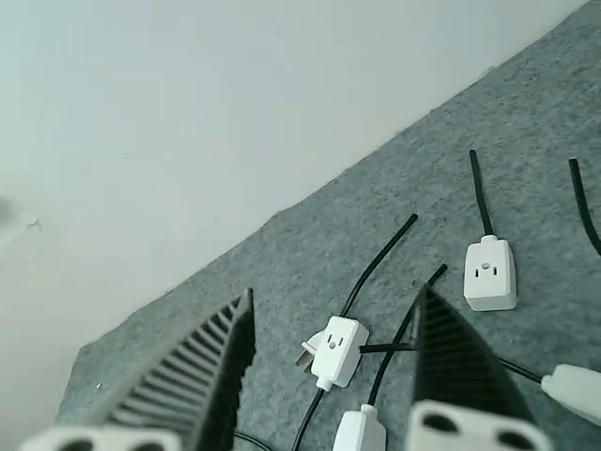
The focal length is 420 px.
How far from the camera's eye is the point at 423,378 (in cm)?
9.2

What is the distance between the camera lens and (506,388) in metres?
0.088

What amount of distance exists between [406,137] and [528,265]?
0.248 meters

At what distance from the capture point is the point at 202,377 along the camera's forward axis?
86 millimetres

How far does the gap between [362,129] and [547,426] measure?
370mm

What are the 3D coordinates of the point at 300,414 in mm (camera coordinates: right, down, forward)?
(1, 147, 331)

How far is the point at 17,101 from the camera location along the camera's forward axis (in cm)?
44.6

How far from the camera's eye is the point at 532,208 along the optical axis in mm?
330

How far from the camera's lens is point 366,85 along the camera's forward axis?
0.487 meters

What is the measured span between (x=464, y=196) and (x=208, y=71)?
293 mm

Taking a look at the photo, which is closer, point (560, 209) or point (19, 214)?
point (560, 209)

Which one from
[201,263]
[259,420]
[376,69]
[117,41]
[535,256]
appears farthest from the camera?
[201,263]

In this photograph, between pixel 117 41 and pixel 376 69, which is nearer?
pixel 117 41

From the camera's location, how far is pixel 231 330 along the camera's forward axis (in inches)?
3.97

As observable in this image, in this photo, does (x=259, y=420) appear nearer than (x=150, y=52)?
Yes

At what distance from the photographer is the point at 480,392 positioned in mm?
87

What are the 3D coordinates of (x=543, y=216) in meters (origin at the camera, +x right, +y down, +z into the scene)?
(0.184, -0.007, 0.319)

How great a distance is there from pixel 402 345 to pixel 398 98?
0.307 meters

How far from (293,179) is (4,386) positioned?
1.856 ft

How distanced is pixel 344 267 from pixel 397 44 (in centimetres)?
25.4

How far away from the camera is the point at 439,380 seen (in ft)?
0.298

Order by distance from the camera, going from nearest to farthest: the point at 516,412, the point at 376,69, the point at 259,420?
1. the point at 516,412
2. the point at 259,420
3. the point at 376,69

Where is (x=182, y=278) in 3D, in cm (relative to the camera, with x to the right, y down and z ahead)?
(-16.4, 7.4, 59.9)
